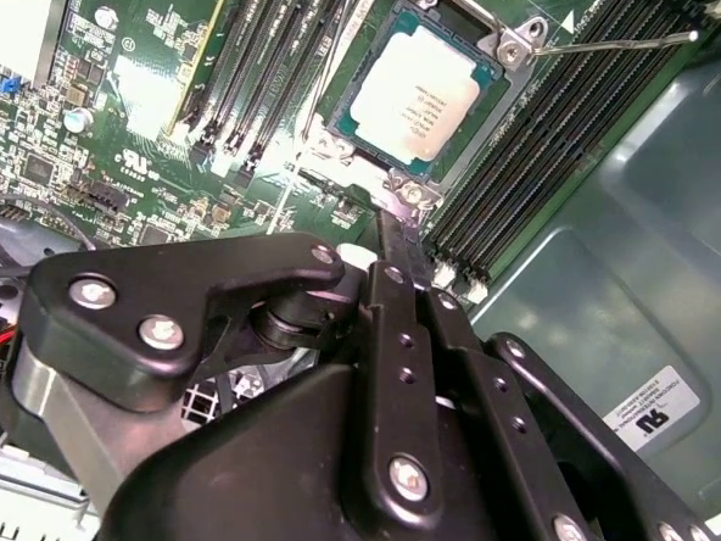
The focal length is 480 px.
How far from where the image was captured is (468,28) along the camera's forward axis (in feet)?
0.629

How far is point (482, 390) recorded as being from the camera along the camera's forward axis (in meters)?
0.090

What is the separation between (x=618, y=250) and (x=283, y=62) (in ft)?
0.507

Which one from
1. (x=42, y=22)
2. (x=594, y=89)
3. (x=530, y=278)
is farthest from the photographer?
(x=530, y=278)

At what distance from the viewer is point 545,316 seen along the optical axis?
0.701 feet

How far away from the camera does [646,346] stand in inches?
6.39

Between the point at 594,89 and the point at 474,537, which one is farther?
the point at 594,89

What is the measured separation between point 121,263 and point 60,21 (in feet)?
0.538

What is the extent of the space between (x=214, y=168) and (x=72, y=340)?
0.489 feet

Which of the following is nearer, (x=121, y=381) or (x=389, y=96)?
(x=121, y=381)

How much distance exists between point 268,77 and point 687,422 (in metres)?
0.190

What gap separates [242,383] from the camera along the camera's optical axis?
0.984 feet

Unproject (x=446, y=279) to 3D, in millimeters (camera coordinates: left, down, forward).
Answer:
(-41, 4, 233)

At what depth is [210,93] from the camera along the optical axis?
0.200 m

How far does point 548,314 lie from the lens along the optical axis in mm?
212

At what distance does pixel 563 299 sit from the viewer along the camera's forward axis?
0.684 feet

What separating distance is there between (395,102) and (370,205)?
0.051 m

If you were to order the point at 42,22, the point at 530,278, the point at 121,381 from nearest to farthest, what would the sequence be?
1. the point at 121,381
2. the point at 42,22
3. the point at 530,278

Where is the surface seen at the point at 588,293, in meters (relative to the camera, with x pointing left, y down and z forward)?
(-0.093, 0.009, 0.197)

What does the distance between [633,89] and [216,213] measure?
0.193m

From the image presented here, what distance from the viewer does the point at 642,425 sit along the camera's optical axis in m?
0.151

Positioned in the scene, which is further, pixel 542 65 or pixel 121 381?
pixel 542 65

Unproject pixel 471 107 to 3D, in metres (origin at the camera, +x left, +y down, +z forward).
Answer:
(-0.047, -0.069, 0.206)
